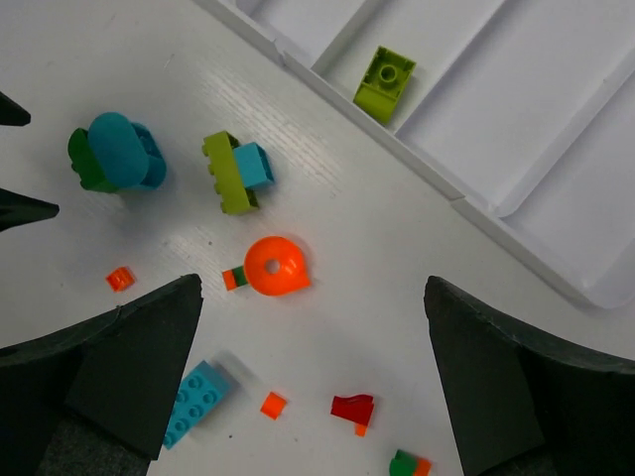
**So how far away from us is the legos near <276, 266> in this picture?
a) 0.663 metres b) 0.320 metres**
b

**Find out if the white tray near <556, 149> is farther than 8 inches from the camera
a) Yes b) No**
a

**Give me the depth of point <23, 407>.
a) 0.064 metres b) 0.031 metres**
a

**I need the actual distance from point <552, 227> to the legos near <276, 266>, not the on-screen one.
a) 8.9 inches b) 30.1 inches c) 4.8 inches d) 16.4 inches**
a

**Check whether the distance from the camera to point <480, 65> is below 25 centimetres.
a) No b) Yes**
a

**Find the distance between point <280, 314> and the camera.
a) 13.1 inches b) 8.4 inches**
a

